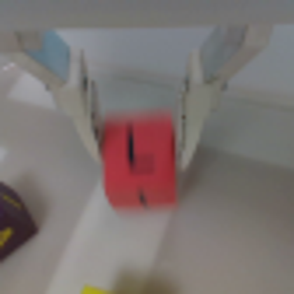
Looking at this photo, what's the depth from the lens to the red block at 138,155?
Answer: 18.1 centimetres
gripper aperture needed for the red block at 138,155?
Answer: 3.5 centimetres
